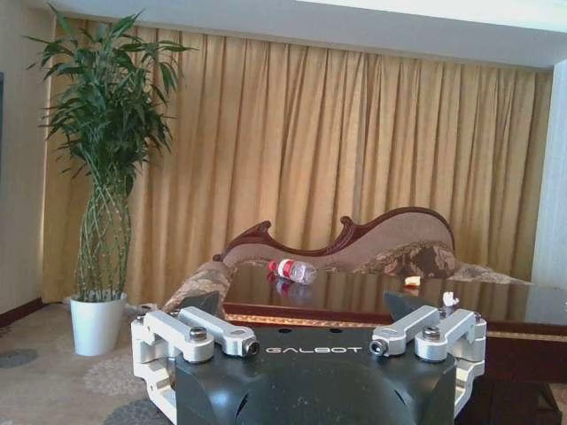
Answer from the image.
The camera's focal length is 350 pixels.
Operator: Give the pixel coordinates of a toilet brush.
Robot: not in view
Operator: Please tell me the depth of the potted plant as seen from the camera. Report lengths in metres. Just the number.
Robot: 2.15
